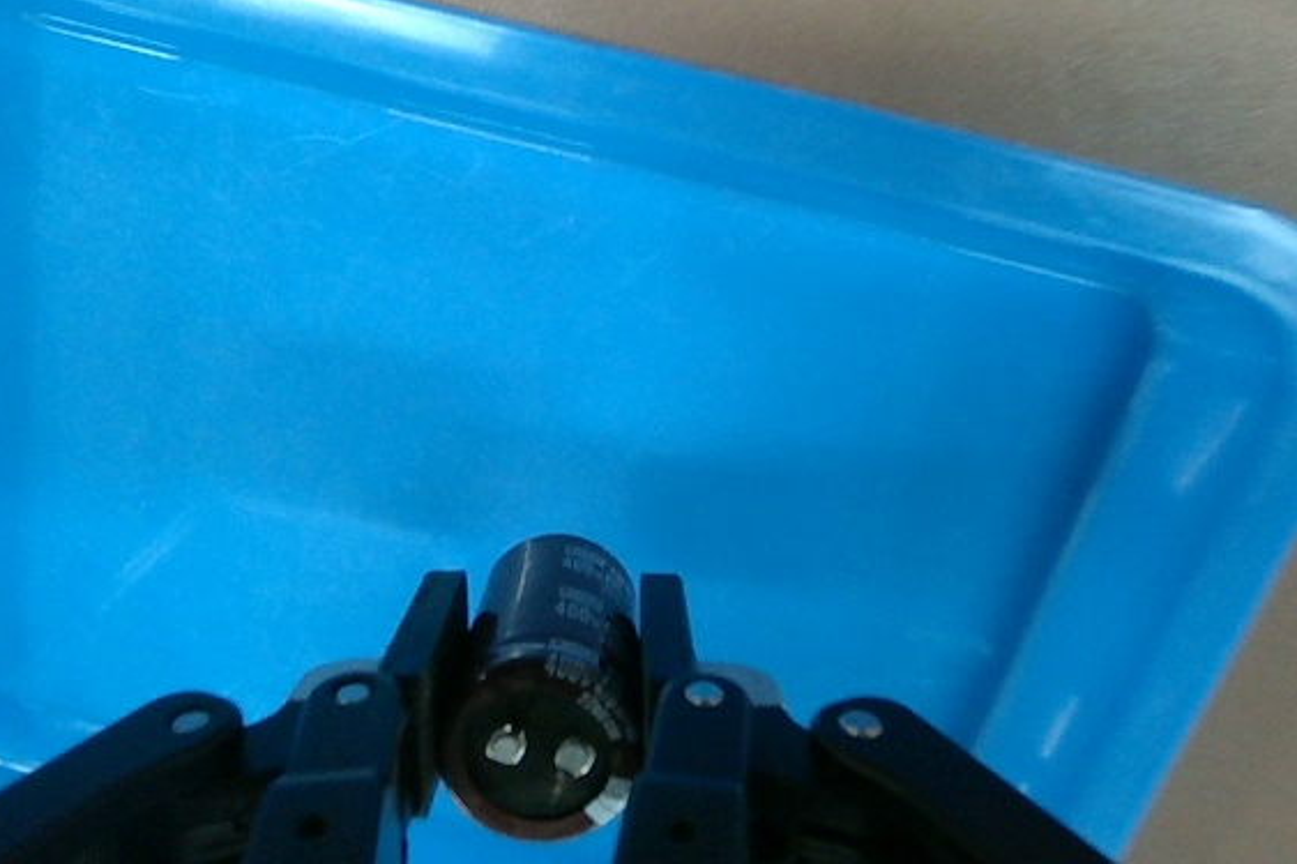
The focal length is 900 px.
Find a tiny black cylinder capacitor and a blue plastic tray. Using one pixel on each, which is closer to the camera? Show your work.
Tiny black cylinder capacitor: pixel (540, 754), depth ≈ 12.2 cm
Blue plastic tray: pixel (289, 293), depth ≈ 20.8 cm
Compare the depths: 12.2 < 20.8
Closer to the camera: tiny black cylinder capacitor
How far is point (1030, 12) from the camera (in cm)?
17.9
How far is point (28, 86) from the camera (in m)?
0.20
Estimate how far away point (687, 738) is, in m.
0.11
